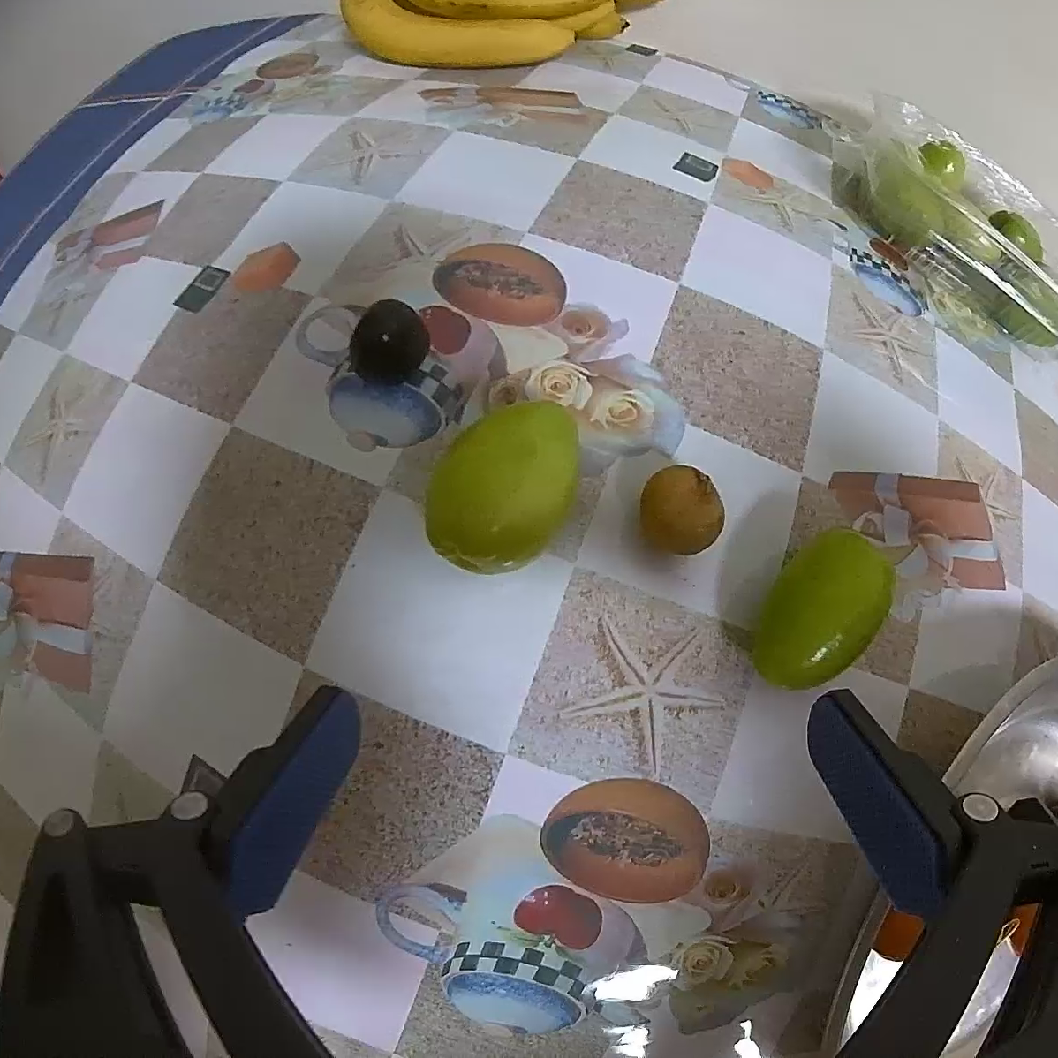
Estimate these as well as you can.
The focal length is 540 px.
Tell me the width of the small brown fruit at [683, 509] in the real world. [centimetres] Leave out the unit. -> 2.5
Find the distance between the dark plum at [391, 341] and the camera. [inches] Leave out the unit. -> 6.1
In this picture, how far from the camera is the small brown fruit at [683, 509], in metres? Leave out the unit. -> 0.152
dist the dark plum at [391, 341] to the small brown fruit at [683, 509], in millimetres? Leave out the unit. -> 103
